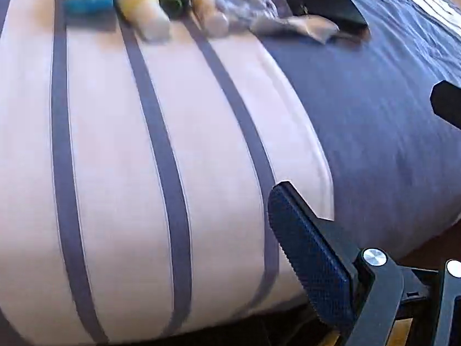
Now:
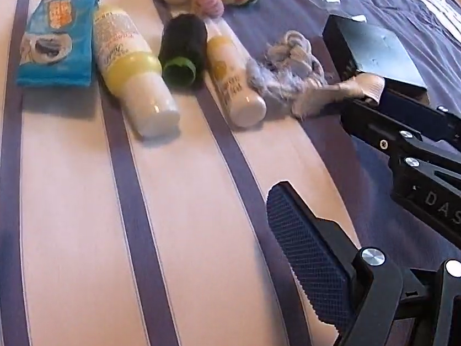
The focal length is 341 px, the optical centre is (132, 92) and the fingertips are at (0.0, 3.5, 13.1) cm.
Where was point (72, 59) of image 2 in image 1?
out of view
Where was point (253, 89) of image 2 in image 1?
[219, 9]
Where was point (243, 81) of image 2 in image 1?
[212, 7]
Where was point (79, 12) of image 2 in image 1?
out of view
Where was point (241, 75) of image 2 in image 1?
[211, 4]
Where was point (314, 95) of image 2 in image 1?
[267, 21]
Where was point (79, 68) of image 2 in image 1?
out of view
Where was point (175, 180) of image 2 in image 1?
[168, 62]
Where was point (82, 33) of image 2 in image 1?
out of view
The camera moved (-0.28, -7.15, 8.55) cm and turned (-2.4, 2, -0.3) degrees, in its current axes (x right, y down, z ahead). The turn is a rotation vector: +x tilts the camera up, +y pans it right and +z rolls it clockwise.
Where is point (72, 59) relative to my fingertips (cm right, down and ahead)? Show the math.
In image 1: out of view, so can't triangulate
Depth by eye: about 17.5 cm
Right of the camera = (x - centre x) * depth / focal length = (72 - 132) * 17.5 / 341 = -3.1 cm
Down from the camera = (y - centre y) * depth / focal length = (59 - 92) * 17.5 / 341 = -1.7 cm
Offset = (right, down, depth) - fingertips = (-3.1, -1.7, 17.5) - (0.0, 3.5, 13.1) = (-3.1, -5.2, 4.4) cm
Between the fingers? no
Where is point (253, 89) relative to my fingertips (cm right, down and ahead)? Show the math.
In image 1: (219, 9)
Lens distortion: small
With the camera's turn undone = (219, 9) rotated by (2.4, -2, 0.3) degrees = (208, -5)
Disparity in y = -5 - 89 = -94 px
Pixels from centre = -5 - 92 = -97 px
Depth = (focal length * move down - pixels from centre * move ahead) / disparity = (341 * (-7.15) - (-97) * 8.55) / (-94) = (-2438.15 - (-829.35)) / (-94) = -1608.8 / (-94) = 17.1 cm
Right of the camera: about 6.4 cm
Down from the camera: about -0.2 cm
Offset = (right, down, depth) - fingertips = (6.4, -0.2, 17.1) - (0.0, 3.5, 13.1) = (6.4, -3.7, 4.0) cm
Between the fingers? no
